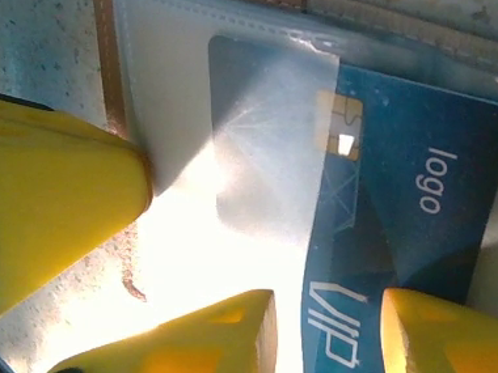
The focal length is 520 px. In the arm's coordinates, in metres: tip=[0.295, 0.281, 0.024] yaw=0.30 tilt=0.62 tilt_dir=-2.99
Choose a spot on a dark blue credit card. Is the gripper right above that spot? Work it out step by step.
Dark blue credit card: at (420, 224)
Spot straight below the gripper: (348, 296)
Gap right in the image ≈ 0.014 m
Gap up in the image ≈ 0.021 m
Image right, in the arm's axes = (cos(yaw), sin(yaw)) = (cos(0.30), sin(0.30)) = (0.955, 0.296)
Image up, in the arm's axes = (-sin(yaw), cos(yaw)) = (-0.296, 0.955)
Move = gap right · image right + gap up · image up = 0.014 · (0.955, 0.296) + 0.021 · (-0.296, 0.955) = (0.007, 0.024) m
Goal = tip + move = (0.295, 0.281) + (0.007, 0.024) = (0.302, 0.305) m
Length of the move = √(0.007² + 0.024²) = 0.025 m
Lined up (within 0.02 m)? 0.025 ≥ 0.02, so no
